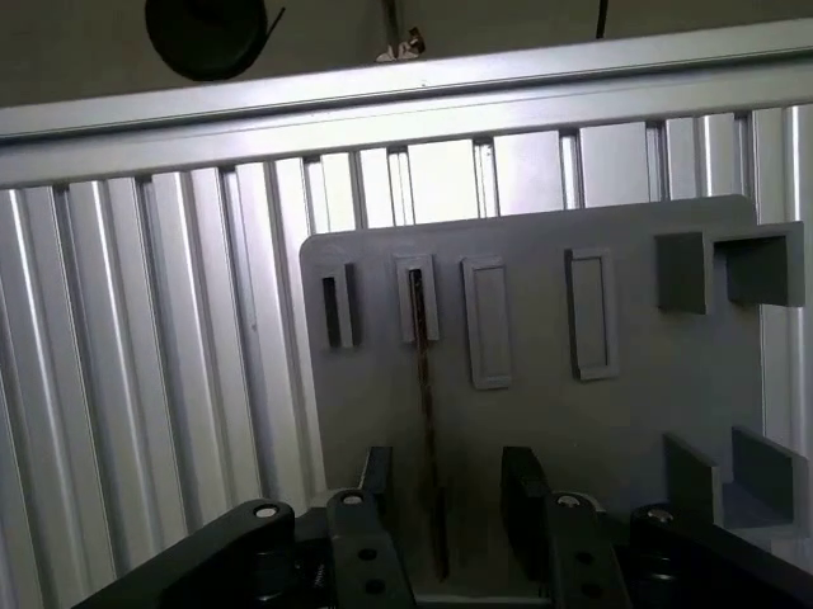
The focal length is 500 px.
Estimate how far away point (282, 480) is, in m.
0.244
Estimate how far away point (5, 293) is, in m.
0.237
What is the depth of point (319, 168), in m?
0.232
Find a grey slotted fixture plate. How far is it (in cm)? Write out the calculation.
Pixel: (648, 371)
Opposite edges: (321, 423), (759, 380)
Size in pixels = √((759 − 321)² + (423 − 380)²) = 440 px
Actual size ≈ 20.4 cm
Depth = focal length × actual size / size in pixels = 500 × 20.4 / 440 = 23.2 cm
